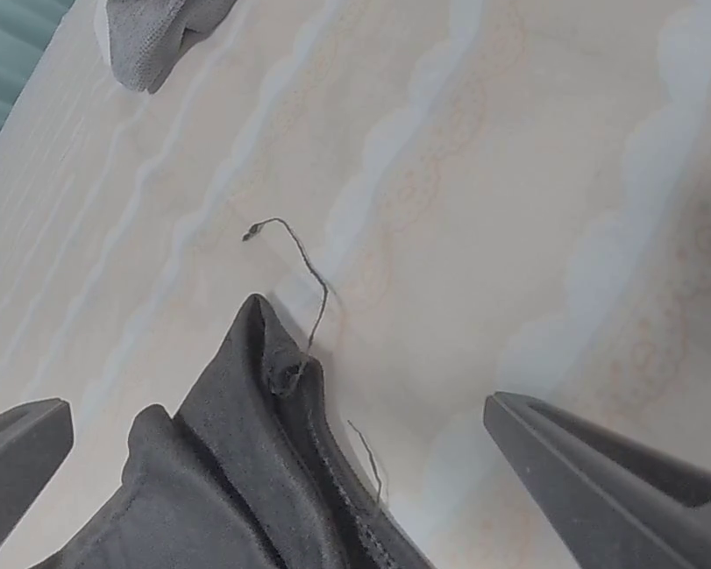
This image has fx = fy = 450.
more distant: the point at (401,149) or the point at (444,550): The point at (401,149).
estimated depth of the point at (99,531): 17 cm.
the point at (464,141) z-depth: 13 cm.
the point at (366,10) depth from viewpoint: 17 cm.
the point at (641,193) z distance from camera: 10 cm.
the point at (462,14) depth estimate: 14 cm.
